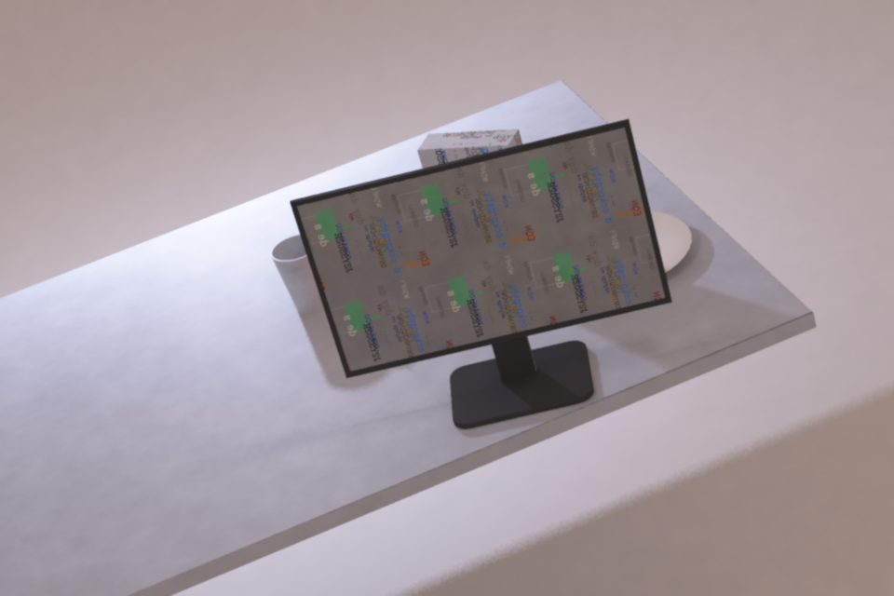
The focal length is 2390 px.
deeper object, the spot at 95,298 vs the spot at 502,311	The spot at 95,298
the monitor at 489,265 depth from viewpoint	11.7 ft
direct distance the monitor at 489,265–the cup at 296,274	1.7 ft
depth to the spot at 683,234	12.9 ft
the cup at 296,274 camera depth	13.1 ft
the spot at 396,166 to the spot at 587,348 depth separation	2.3 ft
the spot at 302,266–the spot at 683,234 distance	2.1 ft
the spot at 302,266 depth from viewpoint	13.1 ft
